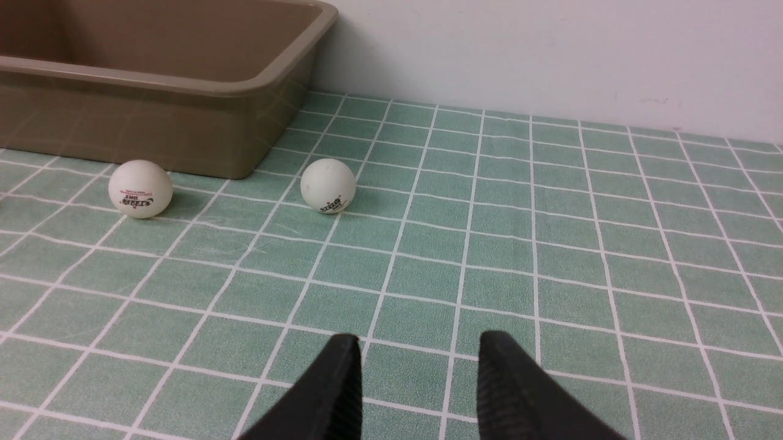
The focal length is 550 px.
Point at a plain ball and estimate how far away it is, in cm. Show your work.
Pixel: (139, 182)
Edges: (140, 160), (140, 218)
Size in the image = 218 - 160 = 58 px
Real size ≈ 4.0 cm
Distance from the camera = focal length · real size / size in the image = 550 · 4.0 / 58 = 37.9 cm
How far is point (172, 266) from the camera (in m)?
0.357
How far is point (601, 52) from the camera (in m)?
0.533
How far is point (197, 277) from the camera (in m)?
0.350
